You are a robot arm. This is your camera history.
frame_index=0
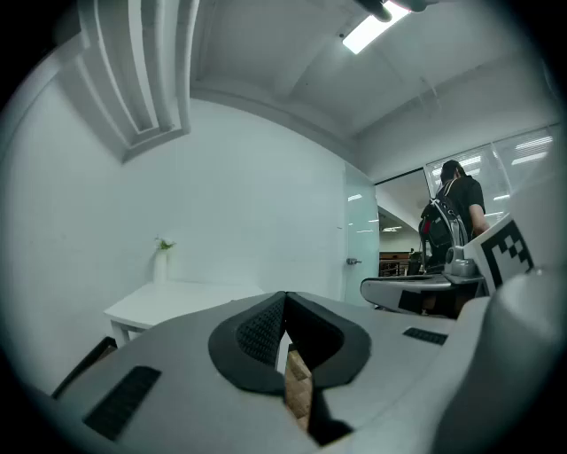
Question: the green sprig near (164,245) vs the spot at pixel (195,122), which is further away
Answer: spot at pixel (195,122)

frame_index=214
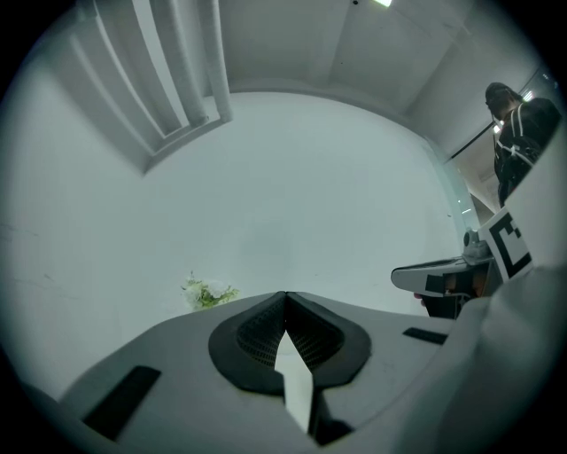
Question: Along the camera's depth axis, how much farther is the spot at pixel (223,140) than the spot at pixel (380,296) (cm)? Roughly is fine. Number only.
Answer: 15

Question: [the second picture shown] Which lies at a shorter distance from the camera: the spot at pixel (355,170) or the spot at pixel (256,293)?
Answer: spot at pixel (256,293)

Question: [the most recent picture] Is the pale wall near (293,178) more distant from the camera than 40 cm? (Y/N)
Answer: Y

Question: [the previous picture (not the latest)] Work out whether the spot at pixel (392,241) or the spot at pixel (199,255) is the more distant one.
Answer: spot at pixel (392,241)

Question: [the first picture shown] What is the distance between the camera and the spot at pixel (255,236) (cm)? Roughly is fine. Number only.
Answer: 111

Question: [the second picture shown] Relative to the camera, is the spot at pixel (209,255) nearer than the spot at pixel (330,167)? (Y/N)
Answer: Y

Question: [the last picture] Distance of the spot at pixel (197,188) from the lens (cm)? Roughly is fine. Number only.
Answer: 58

